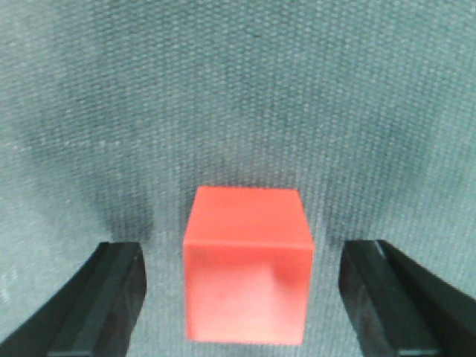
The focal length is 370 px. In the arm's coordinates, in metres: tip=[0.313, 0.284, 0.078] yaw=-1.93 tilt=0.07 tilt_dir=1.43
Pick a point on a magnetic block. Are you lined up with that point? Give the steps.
Magnetic block: at (248, 245)
Going straight down, the gripper lands at: (237, 258)
Error right in the image ~ 0.003 m
Error up in the image ~ 0.020 m
Image right, in the arm's axes = (cos(yaw), sin(yaw)) = (cos(-1.93), sin(-1.93)) = (-0.352, -0.936)
Image up, in the arm's axes = (-sin(yaw), cos(yaw)) = (0.936, -0.352)
Move = error right * image right + error up * image up = 0.003 * (-0.352, -0.936) + 0.020 * (0.936, -0.352) = (0.018, -0.010) m
Goal = tip + move = (0.313, 0.284) + (0.018, -0.010) = (0.331, 0.274) m
Distance to move = sqrt(0.018**2 + (-0.010)**2) = 0.021 m
Lined up (within 0.02 m)? 0.021 >= 0.02, so no
